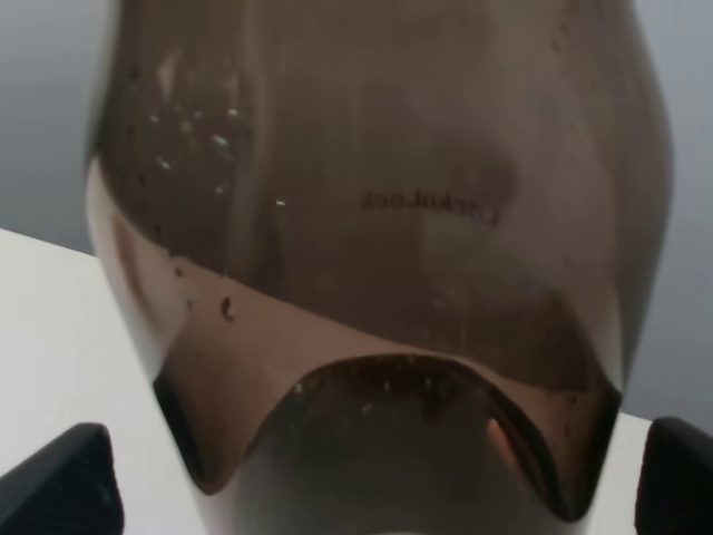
<question>Taking 12 centimetres as the threshold, is point (74, 379) beyond it from the camera? Answer yes or no.</question>
<answer>yes</answer>
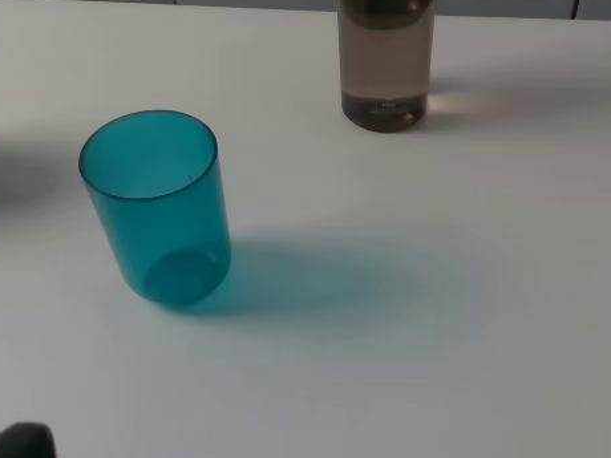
<question>Taking 70 centimetres as the threshold, is the bottle located at (388, 25) beyond it from the camera? Answer yes or no.</question>
<answer>no</answer>
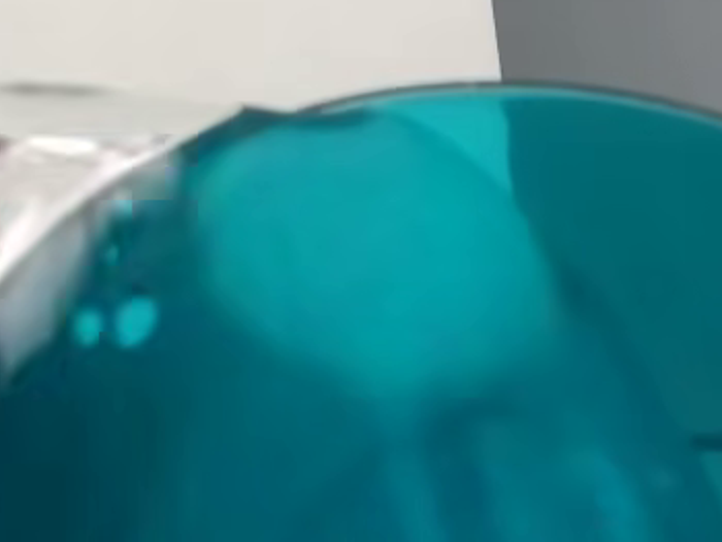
<question>Taking 29 centimetres as the threshold, is point (566, 31) beyond it from the camera? Answer yes or no.</question>
<answer>yes</answer>
